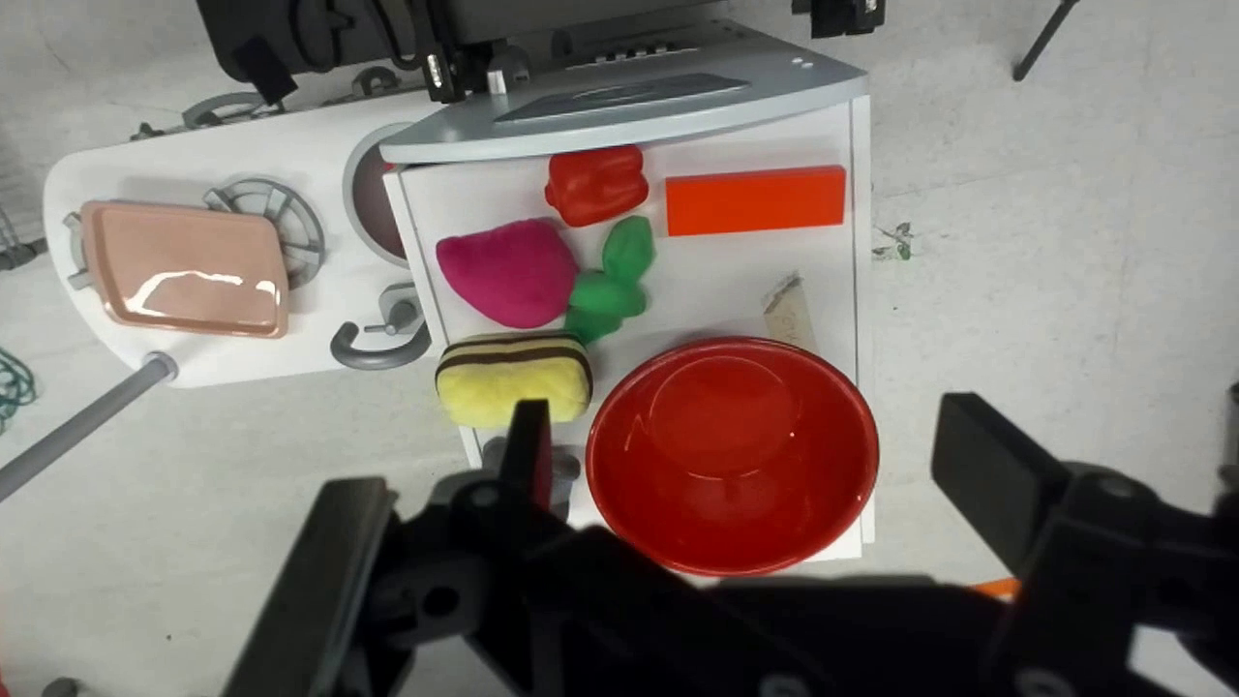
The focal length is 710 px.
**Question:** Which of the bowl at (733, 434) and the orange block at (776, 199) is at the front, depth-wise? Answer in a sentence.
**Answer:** In the comparison between the bowl at (733, 434) and the orange block at (776, 199), the closer to the camera is the orange block.

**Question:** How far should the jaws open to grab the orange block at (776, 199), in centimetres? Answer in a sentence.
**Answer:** The breadth of the orange block at (776, 199) is about 3cm.

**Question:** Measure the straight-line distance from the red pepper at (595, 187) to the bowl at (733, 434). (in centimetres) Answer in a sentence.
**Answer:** In the real scene, the red pepper at (595, 187) and the bowl at (733, 434) are separated by 18cm, point to point.

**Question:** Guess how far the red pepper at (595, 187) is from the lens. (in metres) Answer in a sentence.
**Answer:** The range from the camera to the red pepper at (595, 187) is 0.34m.

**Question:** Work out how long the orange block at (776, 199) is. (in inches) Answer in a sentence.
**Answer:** The longest measurement of the orange block at (776, 199) is around 4in.

